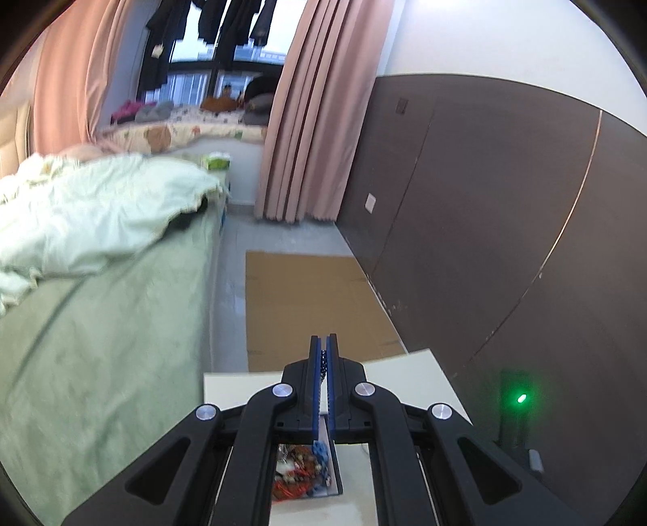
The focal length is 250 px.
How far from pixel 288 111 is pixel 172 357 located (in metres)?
1.423

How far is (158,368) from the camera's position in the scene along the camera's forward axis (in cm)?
32.0

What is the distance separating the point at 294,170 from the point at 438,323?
4.021ft

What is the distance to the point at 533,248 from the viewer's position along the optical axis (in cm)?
52.7

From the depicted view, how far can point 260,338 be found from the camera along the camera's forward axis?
962 millimetres

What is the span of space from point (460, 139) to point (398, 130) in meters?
0.469

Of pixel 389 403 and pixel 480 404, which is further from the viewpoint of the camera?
pixel 480 404

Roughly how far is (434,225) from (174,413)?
3.400 ft

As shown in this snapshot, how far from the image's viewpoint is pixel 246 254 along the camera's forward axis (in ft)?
4.528

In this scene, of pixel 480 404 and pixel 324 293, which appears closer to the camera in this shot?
pixel 480 404

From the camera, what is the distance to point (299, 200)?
1643 millimetres

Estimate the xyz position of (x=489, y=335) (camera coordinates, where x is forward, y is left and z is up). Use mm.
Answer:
(667, -546, -190)

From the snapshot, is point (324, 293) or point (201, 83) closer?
point (324, 293)

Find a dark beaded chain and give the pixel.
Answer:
[323, 364]

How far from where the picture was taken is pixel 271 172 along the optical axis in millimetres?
1486

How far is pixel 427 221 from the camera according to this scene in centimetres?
98.1

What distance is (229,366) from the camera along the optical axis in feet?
2.702

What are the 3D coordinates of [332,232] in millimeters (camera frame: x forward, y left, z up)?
(1827, -67, 332)
